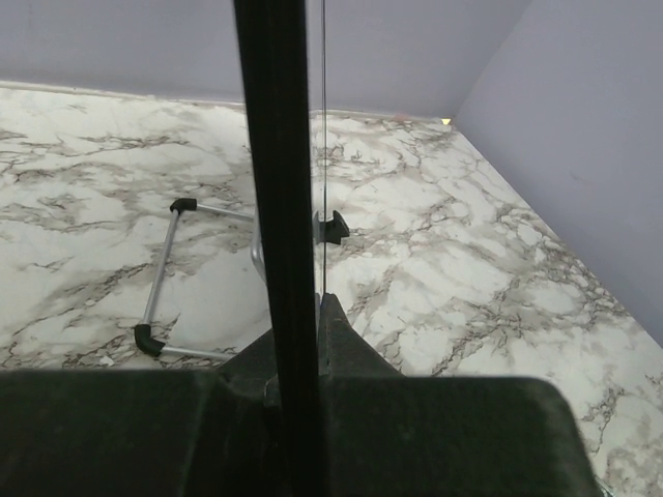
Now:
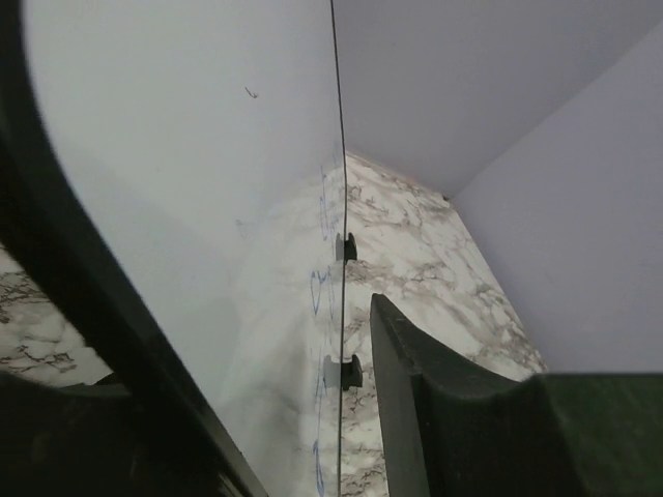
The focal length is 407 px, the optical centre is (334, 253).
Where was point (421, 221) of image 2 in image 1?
[419, 158]
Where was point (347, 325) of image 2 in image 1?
[349, 308]
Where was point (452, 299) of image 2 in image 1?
[469, 236]
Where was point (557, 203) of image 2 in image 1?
[569, 91]
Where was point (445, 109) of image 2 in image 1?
[413, 26]
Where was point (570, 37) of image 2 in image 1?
out of view
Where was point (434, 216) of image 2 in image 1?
[434, 147]
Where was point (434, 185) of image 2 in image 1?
[429, 113]
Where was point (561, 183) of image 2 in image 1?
[569, 67]
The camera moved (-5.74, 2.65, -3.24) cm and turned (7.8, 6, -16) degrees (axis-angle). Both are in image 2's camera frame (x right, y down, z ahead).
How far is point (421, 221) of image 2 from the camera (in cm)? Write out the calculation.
Same point in image 1: (419, 158)
Lens distortion: small
Corrected for the turn = (419, 158) rotated by (-7.8, -6, 16) degrees = (389, 236)
Shift in x = 389 - 421 = -32 px
Pixels from centre = 389 - 334 = 55 px
Depth = (focal length × move right - pixels from centre × move ahead) / shift = (407 × (-5.74) - 55 × (-3.24)) / (-32) = (-2336.18 - (-178.2)) / (-32) = -2157.98 / (-32) = 67.4 cm
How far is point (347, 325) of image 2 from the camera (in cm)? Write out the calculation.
Same point in image 1: (349, 308)
Lens distortion: small
Corrected for the turn = (349, 308) rotated by (-7.8, -6, 16) degrees = (282, 362)
Shift in x = 282 - 347 = -65 px
Pixels from centre = 282 - 334 = -52 px
Depth = (focal length × move right - pixels from centre × move ahead) / shift = (407 × (-5.74) - (-52) × (-3.24)) / (-65) = (-2336.18 - 168.48) / (-65) = -2504.66 / (-65) = 38.5 cm
